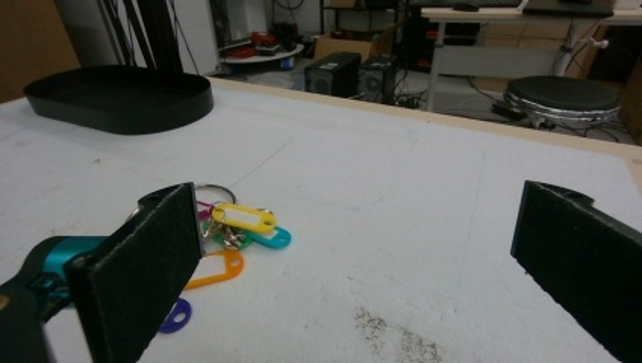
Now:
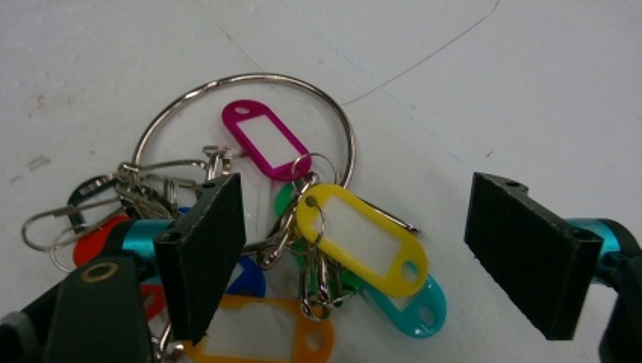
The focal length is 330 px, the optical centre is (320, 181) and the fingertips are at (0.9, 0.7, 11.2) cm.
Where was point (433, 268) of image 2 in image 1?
[279, 222]
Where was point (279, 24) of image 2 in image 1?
[186, 169]
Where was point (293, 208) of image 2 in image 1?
[211, 217]
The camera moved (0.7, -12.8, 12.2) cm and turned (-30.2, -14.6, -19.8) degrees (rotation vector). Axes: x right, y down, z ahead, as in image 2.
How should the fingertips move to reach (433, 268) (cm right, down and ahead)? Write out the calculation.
In image 1: (279, 222)
Lens distortion: small
With the camera's turn undone = (279, 222) rotated by (30.2, 14.6, 19.8) degrees = (384, 40)
Parallax in y = 40 - 268 = -228 px
Pixels from centre = 40 - 181 = -141 px
Depth = (focal length * move down - pixels from centre * move ahead) / parallax = (330 * (-12.8) - (-141) * 12.2) / (-228) = (-4224 - (-1720.2)) / (-228) = -2503.8 / (-228) = 11.0 cm
Right of the camera = (x - centre x) * depth / focal length = (433 - 320) * 11.0 / 330 = 3.8 cm
Down from the camera = (y - centre y) * depth / focal length = (268 - 181) * 11.0 / 330 = 2.9 cm
Offset = (right, down, depth) - fingertips = (3.8, 2.9, 11.0) - (0.9, 0.7, 11.2) = (2.9, 2.2, -0.2) cm
Between the fingers? no
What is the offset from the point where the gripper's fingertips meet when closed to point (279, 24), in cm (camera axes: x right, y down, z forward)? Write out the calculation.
In image 1: (186, 169)
Lens distortion: small
With the camera's turn undone = (186, 169) rotated by (30.2, 14.6, 19.8) degrees = (306, -57)
Parallax in y = -57 - 24 = -81 px
Pixels from centre = -57 - 181 = -238 px
Depth = (focal length * move down - pixels from centre * move ahead) / parallax = (330 * (-12.8) - (-238) * 12.2) / (-81) = (-4224 - (-2903.6)) / (-81) = -1320.4 / (-81) = 16.3 cm
Right of the camera = (x - centre x) * depth / focal length = (279 - 320) * 16.3 / 330 = -2.0 cm
Down from the camera = (y - centre y) * depth / focal length = (24 - 181) * 16.3 / 330 = -7.8 cm
Offset = (right, down, depth) - fingertips = (-2.0, -7.8, 16.3) - (0.9, 0.7, 11.2) = (-2.9, -8.5, 5.1) cm
Between the fingers? no
